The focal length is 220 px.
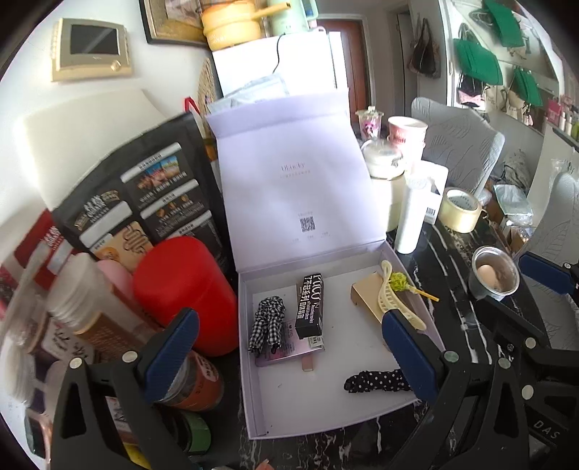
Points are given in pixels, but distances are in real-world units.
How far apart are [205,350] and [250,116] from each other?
1.115 ft

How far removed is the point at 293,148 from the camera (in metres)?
0.32

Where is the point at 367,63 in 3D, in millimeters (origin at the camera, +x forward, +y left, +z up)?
(2433, -1231, 2828)

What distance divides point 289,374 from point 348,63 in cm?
390.9

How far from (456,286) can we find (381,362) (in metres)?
0.18

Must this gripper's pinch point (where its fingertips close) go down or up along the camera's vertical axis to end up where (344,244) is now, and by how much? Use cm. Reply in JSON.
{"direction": "up", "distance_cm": 3.6}

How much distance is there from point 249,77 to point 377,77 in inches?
114.52

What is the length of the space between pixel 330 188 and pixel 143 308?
28.3cm

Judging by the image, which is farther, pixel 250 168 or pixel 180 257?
pixel 250 168

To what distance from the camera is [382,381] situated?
0.645 feet

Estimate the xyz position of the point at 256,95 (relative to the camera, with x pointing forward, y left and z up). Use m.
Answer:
(0.395, 0.069, 0.319)

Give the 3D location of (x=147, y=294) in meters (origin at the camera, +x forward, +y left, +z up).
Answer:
(0.182, 0.138, -0.048)

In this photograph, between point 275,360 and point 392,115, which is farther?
point 392,115

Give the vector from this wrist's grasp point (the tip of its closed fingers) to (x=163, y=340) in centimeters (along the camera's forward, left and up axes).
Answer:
(-5.6, 5.1, -0.4)

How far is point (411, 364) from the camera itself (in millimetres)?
72

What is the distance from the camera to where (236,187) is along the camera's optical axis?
12.41 inches

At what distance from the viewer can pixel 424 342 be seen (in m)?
0.07

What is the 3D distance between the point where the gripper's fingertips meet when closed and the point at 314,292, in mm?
154

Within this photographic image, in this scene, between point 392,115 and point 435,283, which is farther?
point 392,115

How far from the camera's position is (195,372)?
0.19m

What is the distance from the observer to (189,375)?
0.580 ft

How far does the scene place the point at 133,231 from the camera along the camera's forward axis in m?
0.23

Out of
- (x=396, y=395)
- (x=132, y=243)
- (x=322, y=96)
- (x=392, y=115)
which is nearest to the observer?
(x=396, y=395)

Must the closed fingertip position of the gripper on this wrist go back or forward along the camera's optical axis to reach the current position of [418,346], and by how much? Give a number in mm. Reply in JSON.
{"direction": "back", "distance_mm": 59}

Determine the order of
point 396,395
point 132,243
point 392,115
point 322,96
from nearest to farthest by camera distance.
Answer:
point 396,395, point 132,243, point 322,96, point 392,115

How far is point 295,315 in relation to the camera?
30.4 centimetres

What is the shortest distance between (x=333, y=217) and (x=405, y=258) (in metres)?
0.16
